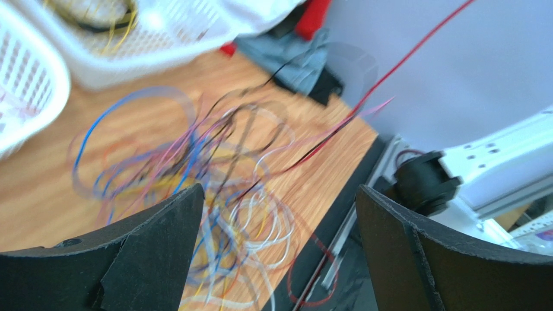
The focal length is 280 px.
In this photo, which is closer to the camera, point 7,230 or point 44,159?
point 7,230

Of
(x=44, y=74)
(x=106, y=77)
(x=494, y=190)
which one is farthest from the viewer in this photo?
(x=494, y=190)

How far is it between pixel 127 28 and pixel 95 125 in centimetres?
18.7

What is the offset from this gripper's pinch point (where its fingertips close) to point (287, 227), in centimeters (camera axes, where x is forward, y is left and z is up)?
(25.7, -1.0, -8.2)

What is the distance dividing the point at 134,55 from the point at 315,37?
40.8 centimetres

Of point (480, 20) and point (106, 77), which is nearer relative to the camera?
point (106, 77)

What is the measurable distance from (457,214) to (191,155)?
2.099 ft

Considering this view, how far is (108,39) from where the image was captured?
0.418 m

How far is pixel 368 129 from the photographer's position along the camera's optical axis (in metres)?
0.707

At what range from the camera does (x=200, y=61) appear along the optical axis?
0.527m

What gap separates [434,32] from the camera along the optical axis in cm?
59.8

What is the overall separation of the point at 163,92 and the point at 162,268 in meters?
0.393

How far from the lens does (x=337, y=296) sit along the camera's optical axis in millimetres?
377

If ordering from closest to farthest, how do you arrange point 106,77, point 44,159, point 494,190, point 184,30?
point 44,159 → point 106,77 → point 184,30 → point 494,190

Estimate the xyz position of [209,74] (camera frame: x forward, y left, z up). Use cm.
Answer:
(51.7, 13.1, 15.4)

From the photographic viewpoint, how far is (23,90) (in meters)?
0.295

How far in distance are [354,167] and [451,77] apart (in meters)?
0.312

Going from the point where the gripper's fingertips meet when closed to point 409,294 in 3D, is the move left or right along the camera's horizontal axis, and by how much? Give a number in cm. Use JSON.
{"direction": "right", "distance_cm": 4.1}

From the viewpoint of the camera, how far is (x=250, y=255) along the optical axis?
1.155 feet

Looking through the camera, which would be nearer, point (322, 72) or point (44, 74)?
point (44, 74)

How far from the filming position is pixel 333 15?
0.682 m

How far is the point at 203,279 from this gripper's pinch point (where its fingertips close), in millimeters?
213

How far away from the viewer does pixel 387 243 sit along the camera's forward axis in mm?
105

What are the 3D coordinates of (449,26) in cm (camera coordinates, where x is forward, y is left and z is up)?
(58.1, -35.3, 27.7)

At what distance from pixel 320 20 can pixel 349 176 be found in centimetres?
33.3

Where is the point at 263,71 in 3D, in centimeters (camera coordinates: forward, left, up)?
(61.5, 3.7, 18.9)

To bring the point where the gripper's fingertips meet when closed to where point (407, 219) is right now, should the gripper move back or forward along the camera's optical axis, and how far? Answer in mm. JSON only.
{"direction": "back", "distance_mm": 54}
